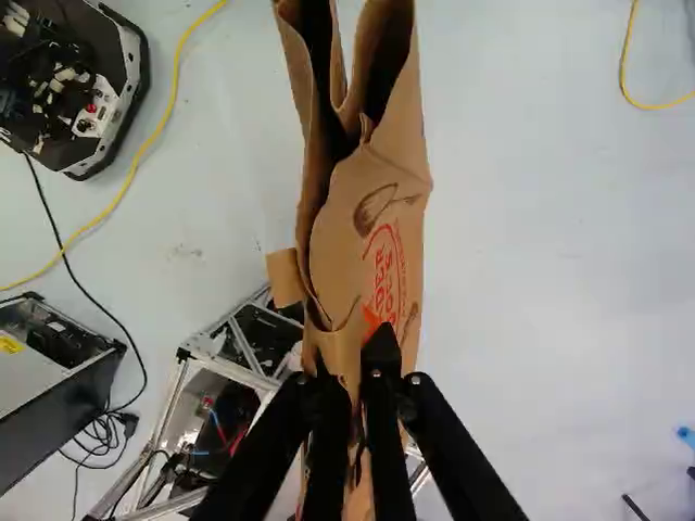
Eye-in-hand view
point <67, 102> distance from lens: 28.8 in
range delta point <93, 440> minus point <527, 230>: 10.9 in
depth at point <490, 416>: 44.1 in
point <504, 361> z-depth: 41.8 in
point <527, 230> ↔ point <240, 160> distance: 41.5 in
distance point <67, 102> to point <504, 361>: 68.5 in
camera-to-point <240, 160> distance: 35.9 in
